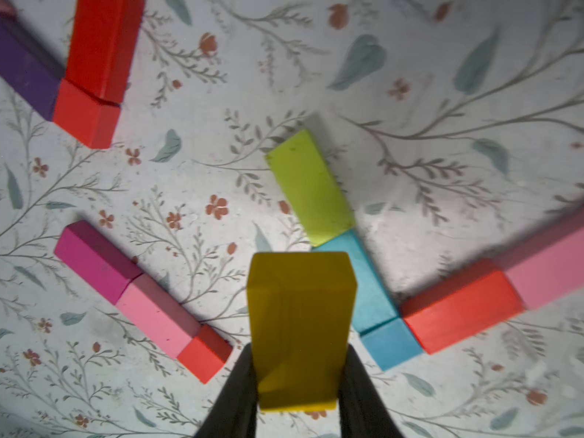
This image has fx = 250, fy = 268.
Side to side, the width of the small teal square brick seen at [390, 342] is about 0.029 m.
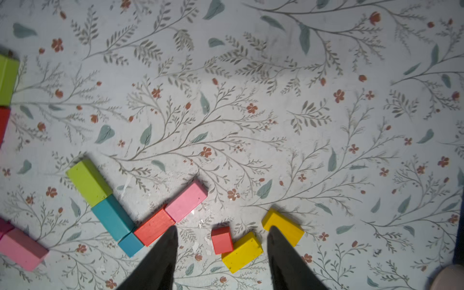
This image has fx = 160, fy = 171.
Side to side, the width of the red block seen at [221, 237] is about 0.029 m.
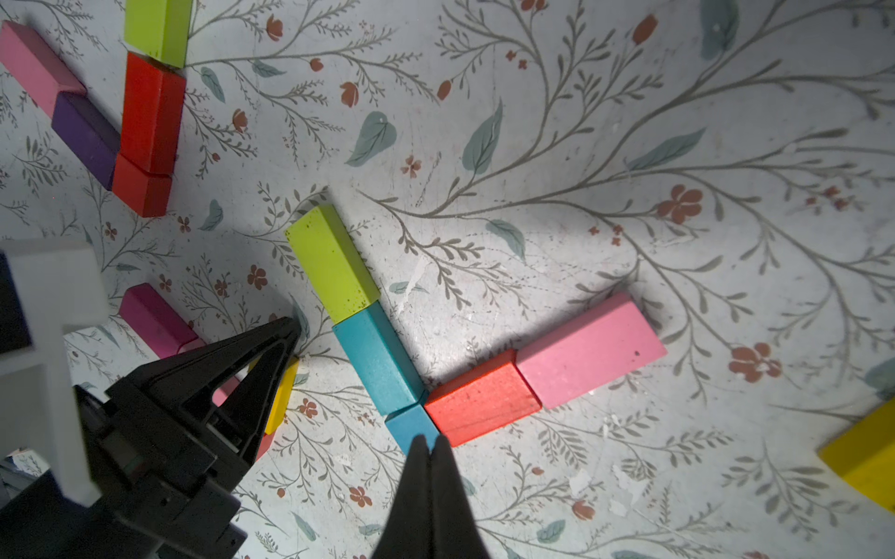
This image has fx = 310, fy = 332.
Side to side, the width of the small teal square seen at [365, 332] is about 0.032 m.
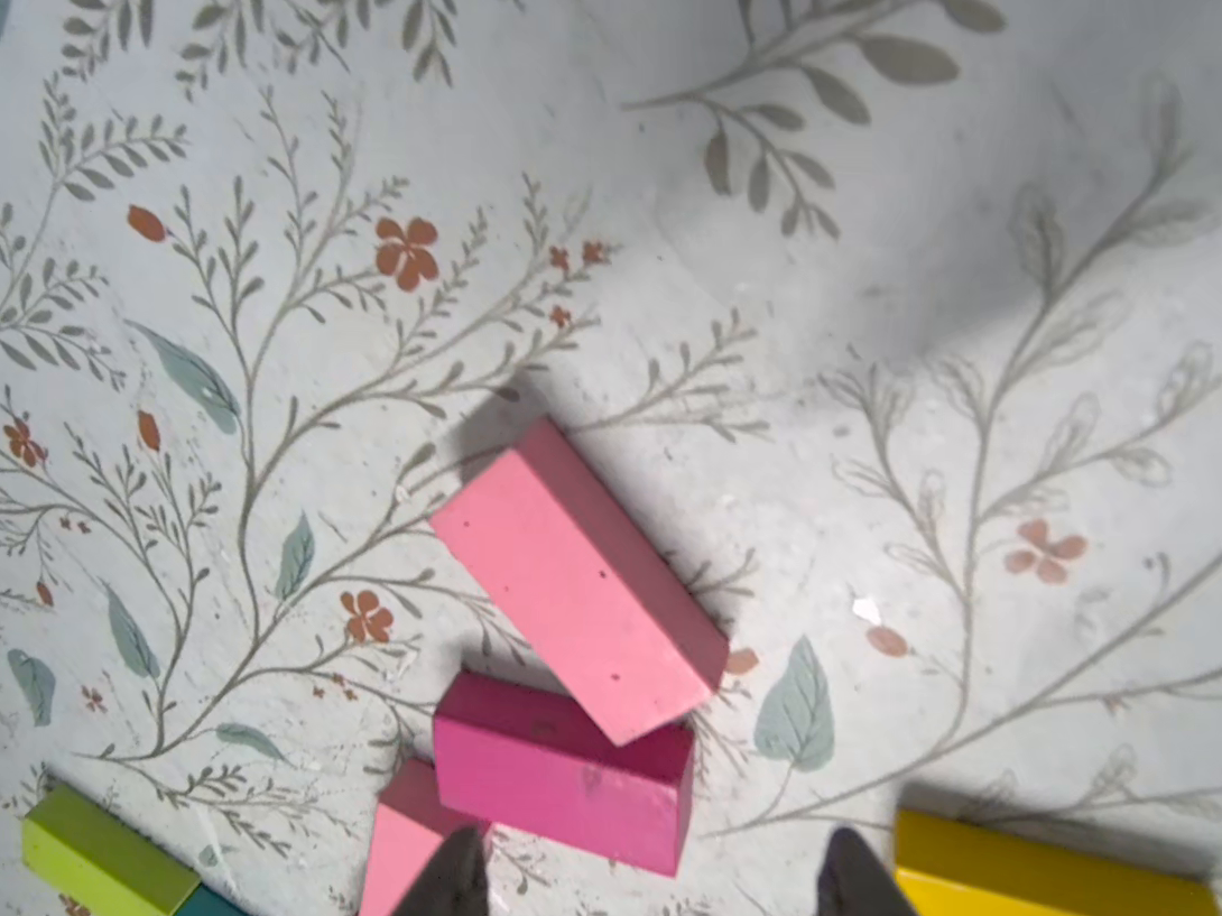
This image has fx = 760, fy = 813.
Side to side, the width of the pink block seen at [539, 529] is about 0.032 m.
